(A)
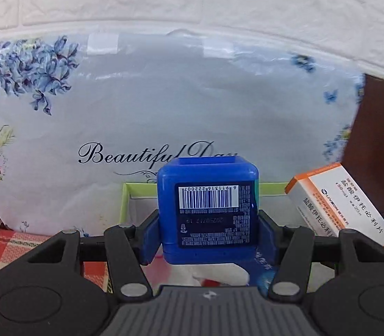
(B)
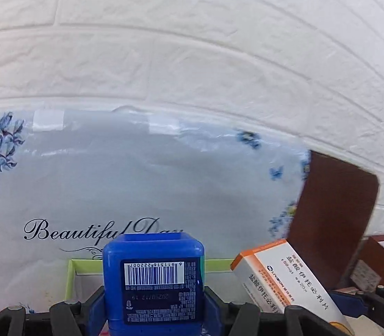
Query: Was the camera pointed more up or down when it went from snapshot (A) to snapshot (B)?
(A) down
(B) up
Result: B
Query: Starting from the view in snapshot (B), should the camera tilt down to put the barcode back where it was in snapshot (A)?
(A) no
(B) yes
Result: B
